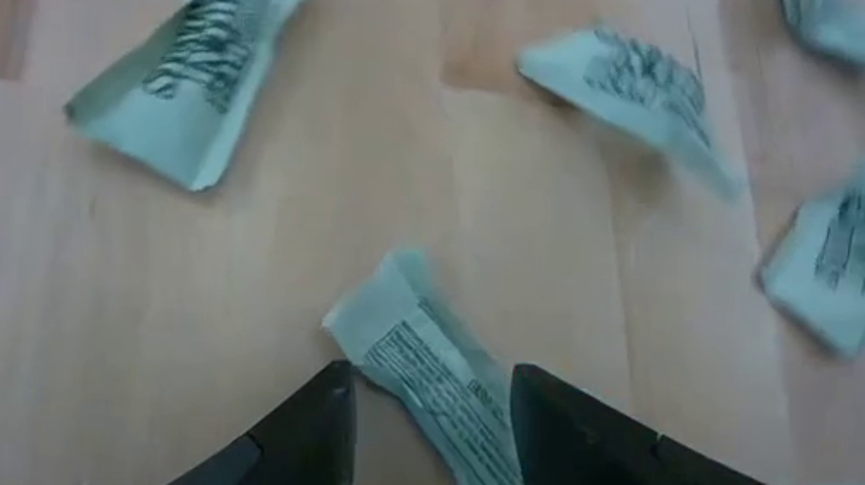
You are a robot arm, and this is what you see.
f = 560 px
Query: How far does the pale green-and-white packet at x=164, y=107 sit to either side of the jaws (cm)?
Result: 5.2 centimeters left
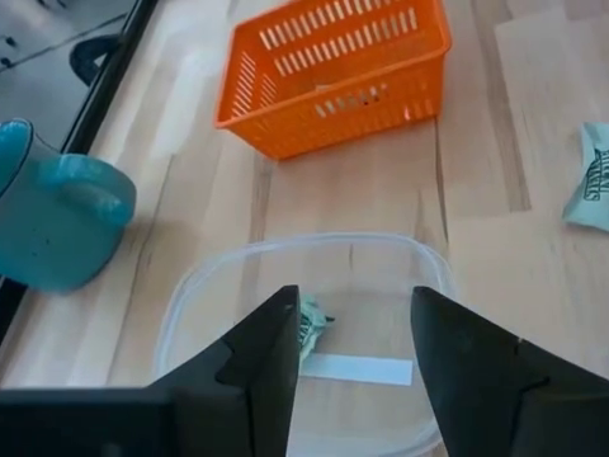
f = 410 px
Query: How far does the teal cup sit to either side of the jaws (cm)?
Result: 20.5 centimeters left
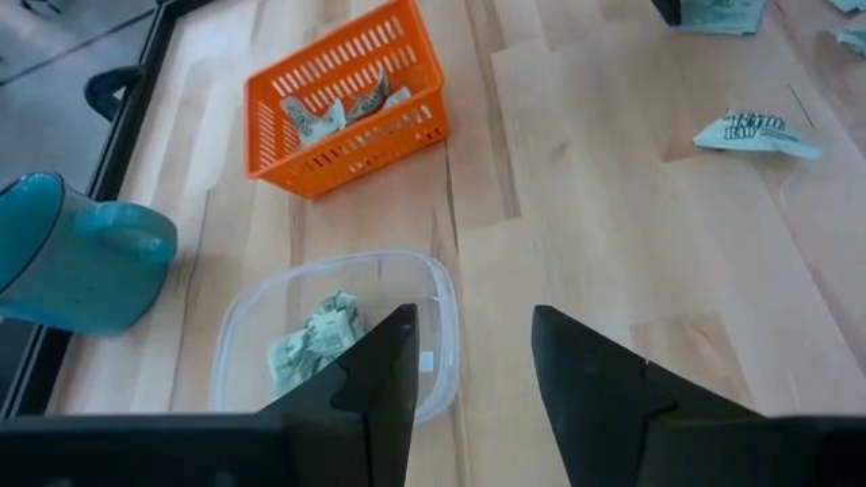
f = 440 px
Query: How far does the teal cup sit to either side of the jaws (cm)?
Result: 26.0 centimeters left
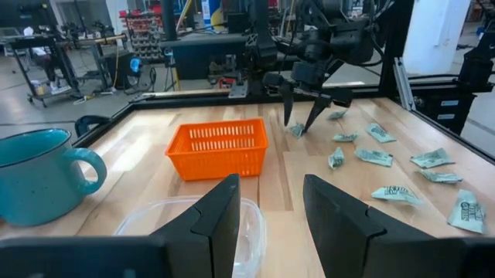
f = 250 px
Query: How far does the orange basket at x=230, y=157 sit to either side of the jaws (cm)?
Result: 3.8 centimeters left
